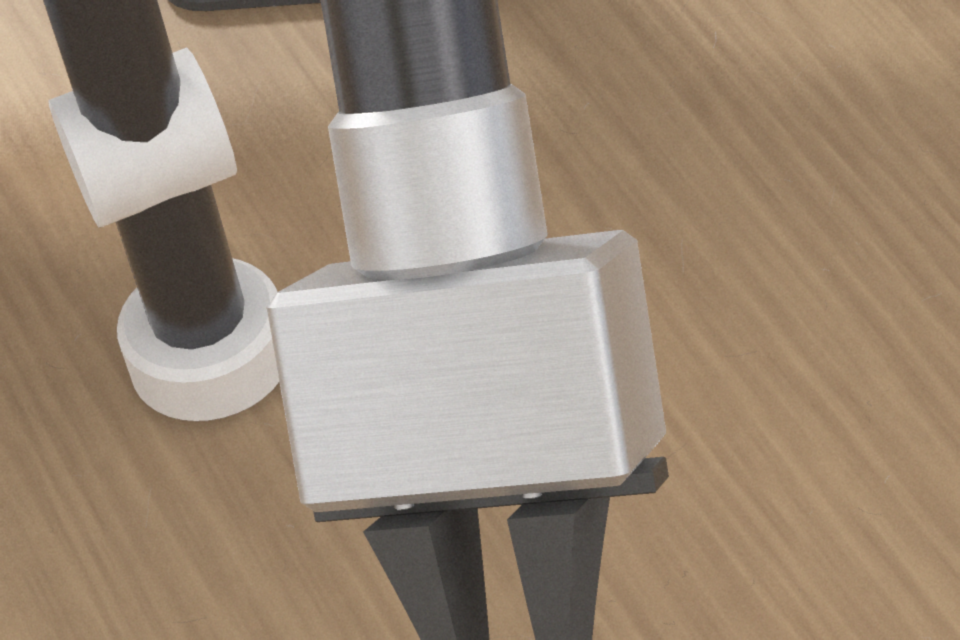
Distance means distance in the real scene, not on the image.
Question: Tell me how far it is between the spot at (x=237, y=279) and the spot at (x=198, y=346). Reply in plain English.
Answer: About 0.03m.

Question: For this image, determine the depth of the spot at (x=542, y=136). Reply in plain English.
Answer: About 1.33m.

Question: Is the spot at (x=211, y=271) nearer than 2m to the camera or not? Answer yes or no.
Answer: Yes.

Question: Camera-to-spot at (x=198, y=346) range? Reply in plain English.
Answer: About 1.22m from the camera.

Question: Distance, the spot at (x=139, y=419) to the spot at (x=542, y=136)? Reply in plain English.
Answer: ~0.24m

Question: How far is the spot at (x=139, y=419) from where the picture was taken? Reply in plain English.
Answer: It's about 1.25m away.

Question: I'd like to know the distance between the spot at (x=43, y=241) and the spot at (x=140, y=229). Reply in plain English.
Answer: Roughly 0.17m in a straight line.

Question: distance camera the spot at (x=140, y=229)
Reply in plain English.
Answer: Its depth is about 1.17m.

